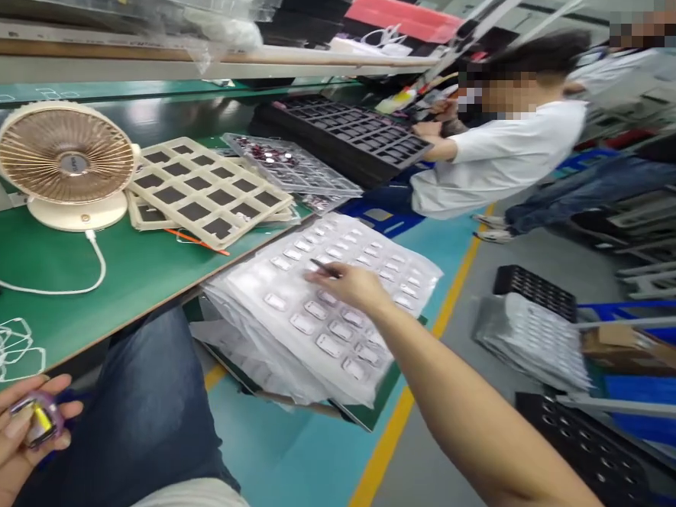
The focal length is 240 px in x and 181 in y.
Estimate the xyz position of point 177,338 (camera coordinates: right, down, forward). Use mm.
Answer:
(-252, 222, 409)

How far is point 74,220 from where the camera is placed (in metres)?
0.225

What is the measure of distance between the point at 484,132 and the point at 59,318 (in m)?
1.399

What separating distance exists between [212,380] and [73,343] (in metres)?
0.880

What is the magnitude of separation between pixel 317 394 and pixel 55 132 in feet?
2.369

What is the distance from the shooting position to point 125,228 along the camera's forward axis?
0.293 meters

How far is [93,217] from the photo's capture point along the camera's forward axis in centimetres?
24.7

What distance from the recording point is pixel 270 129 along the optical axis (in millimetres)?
733

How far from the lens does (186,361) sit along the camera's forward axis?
0.411m

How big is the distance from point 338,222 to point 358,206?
92.2 cm

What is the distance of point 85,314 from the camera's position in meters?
0.202

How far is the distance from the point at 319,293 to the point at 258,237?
213 mm

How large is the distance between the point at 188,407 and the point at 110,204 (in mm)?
464

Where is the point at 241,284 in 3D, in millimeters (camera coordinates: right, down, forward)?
(-151, 85, 481)

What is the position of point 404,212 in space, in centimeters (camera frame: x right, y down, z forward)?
(31.5, -29.5, 177.3)

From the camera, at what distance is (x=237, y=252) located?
414mm

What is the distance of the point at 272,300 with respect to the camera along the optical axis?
0.507 meters

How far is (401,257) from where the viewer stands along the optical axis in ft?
2.854
